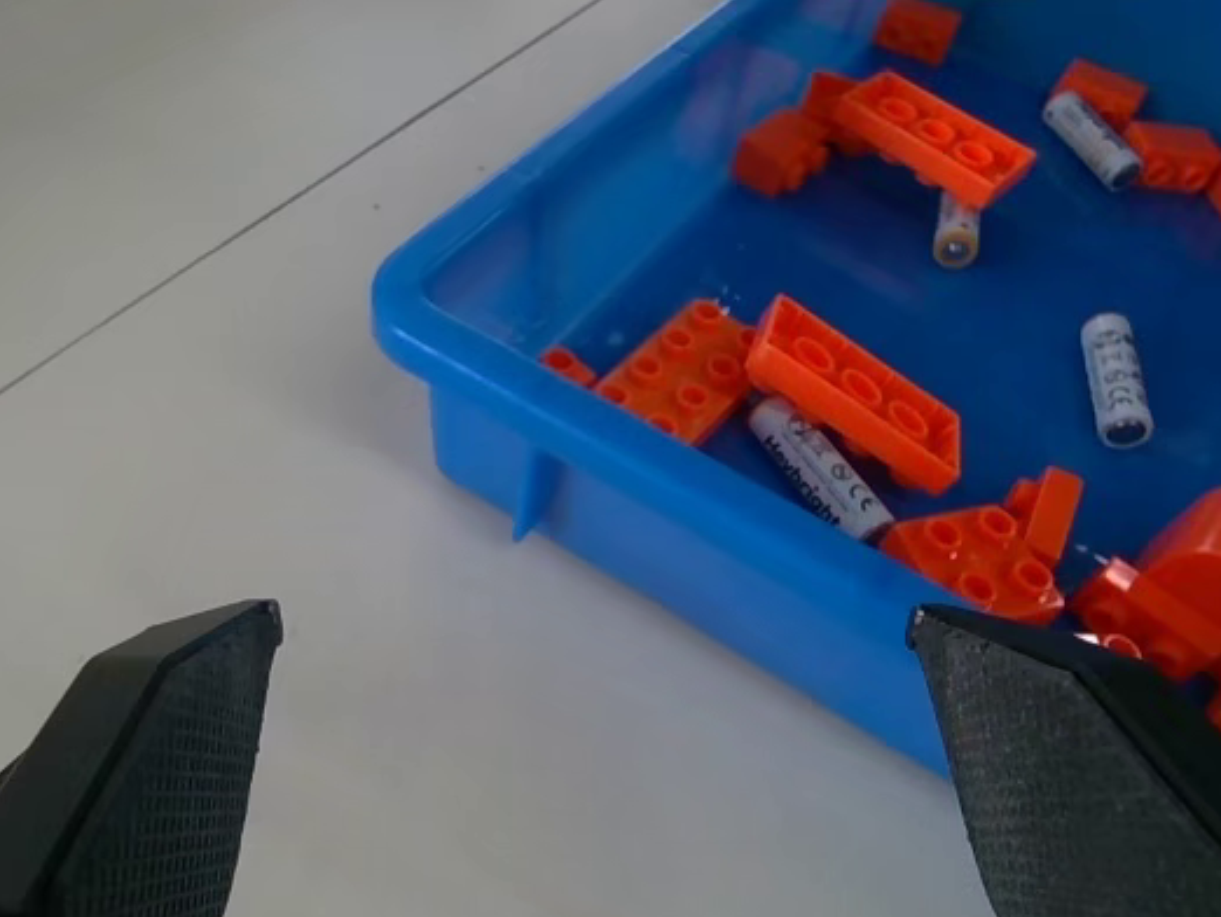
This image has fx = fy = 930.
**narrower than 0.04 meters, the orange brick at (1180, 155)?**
yes

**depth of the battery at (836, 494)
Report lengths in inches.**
The battery at (836, 494) sits about 8.9 inches away.

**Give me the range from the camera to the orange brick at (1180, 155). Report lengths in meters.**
Roughly 0.324 meters from the viewpoint.

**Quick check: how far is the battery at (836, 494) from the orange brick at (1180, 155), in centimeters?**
Just about 22.7 centimeters.

